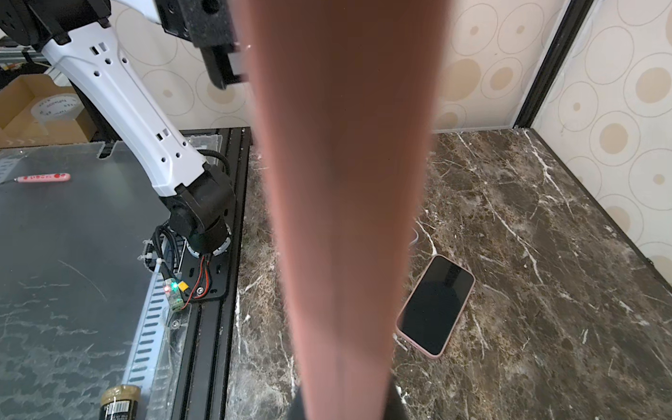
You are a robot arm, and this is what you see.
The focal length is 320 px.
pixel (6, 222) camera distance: 57.7 cm.
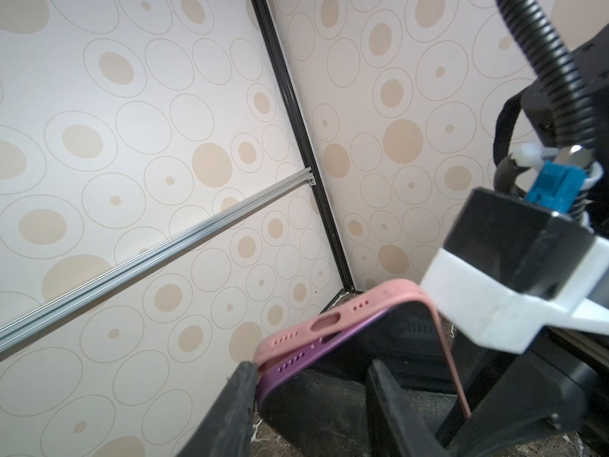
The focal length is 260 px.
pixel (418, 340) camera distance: 9.2 cm.
